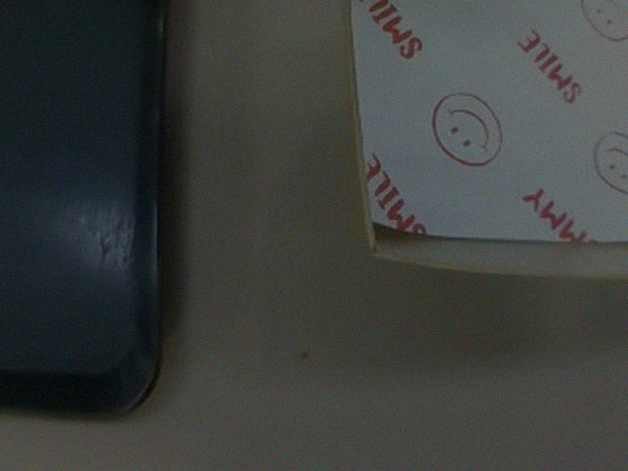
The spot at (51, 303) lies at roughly 33 cm from the camera.
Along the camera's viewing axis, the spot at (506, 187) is 15 cm out.
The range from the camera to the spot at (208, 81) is 35 cm.
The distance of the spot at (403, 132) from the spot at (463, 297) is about 20 cm.
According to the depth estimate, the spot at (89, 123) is 34 cm from the camera.
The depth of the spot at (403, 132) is 14 cm.
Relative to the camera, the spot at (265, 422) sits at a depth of 32 cm.
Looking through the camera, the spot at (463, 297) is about 33 cm away.
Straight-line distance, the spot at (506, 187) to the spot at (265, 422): 21 cm.
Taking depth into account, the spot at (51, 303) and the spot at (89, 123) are 9 cm apart.
